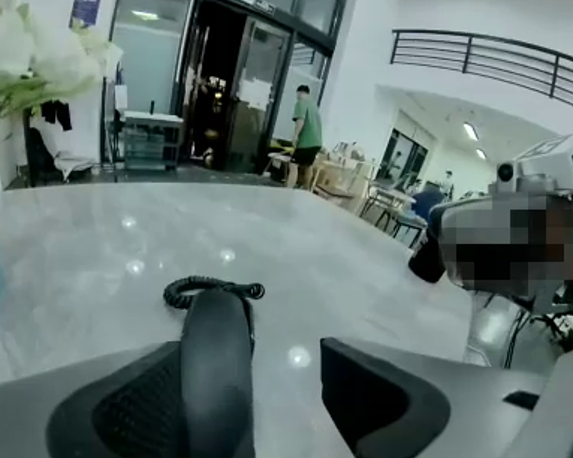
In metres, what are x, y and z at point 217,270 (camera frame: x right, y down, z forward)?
(-0.095, 0.058, 0.301)

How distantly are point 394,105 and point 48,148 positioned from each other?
5.925m

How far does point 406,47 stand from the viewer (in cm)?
373.1

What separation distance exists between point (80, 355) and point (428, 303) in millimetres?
507

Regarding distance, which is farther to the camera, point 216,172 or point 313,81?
point 313,81

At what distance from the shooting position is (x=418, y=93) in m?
3.886

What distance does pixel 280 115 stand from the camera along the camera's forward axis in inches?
145.00

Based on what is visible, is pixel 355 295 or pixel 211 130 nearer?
pixel 355 295

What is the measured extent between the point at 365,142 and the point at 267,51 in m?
2.582

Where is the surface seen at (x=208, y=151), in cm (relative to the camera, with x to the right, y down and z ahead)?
(-120.5, -123.8, 333.0)

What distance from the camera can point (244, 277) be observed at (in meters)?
0.305

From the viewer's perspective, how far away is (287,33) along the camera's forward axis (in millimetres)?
3012

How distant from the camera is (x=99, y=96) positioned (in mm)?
1658

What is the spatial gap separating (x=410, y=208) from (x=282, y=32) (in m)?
3.233

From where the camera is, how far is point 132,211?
14.18 inches

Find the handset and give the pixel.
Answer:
(214, 413)

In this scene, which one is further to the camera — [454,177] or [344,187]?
[454,177]

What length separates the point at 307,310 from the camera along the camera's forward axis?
0.938 feet
